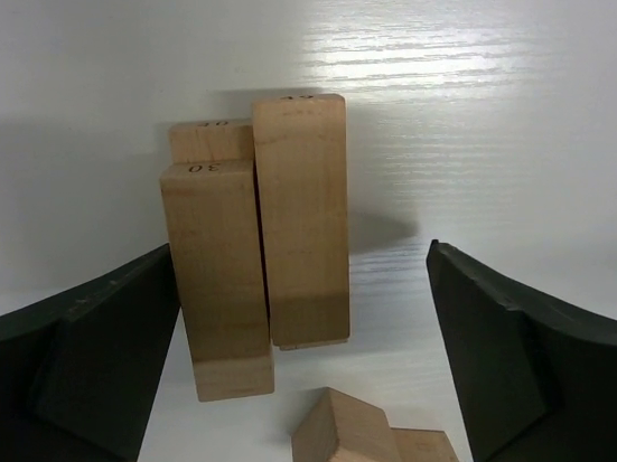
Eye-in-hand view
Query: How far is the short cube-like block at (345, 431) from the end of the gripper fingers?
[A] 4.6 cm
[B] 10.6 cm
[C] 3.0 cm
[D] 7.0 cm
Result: [D]
